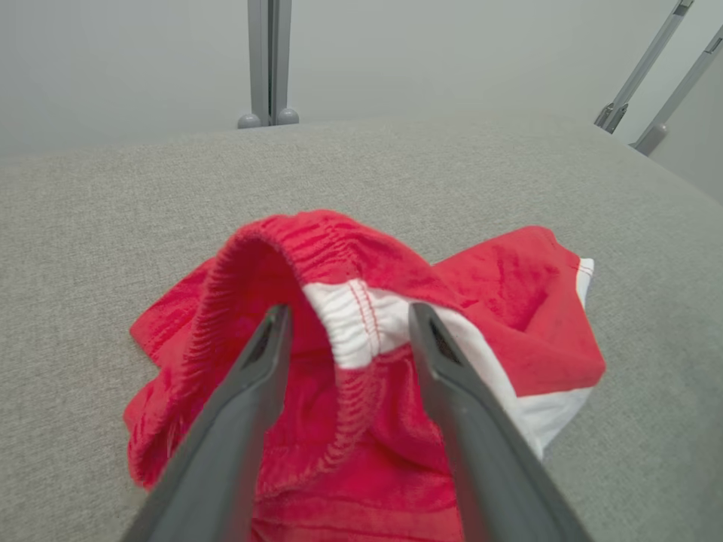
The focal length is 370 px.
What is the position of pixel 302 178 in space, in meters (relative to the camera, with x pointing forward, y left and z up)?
(0.302, 0.047, 0.074)

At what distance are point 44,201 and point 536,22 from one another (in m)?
0.906

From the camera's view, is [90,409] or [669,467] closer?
[90,409]

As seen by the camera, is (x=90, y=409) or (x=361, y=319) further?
(x=90, y=409)

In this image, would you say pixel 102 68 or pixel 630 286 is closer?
pixel 630 286

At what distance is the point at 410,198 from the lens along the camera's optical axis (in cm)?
30.6

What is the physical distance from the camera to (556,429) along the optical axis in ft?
0.538

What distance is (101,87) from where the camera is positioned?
50.8 centimetres

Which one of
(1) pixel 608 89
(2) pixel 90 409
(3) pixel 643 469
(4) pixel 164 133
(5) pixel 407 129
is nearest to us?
(2) pixel 90 409

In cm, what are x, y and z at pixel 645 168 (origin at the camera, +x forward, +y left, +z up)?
(46.2, -35.7, 12.9)

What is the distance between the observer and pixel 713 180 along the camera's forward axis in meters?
1.043

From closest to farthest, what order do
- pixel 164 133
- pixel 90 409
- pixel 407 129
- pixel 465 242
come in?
pixel 90 409
pixel 465 242
pixel 407 129
pixel 164 133

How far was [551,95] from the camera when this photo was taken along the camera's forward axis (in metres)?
0.954

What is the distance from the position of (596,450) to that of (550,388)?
0.077 meters

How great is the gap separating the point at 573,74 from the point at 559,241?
864mm

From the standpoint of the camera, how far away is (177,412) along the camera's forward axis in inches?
5.02

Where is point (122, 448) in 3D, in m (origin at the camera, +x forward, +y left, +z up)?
(0.148, 0.100, -0.074)

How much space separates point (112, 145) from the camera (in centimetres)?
30.6

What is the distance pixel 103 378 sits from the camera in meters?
0.166

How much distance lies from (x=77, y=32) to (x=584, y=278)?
626 mm

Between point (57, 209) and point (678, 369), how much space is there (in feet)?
1.401

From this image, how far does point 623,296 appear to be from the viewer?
272 millimetres

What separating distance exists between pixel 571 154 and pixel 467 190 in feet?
0.659
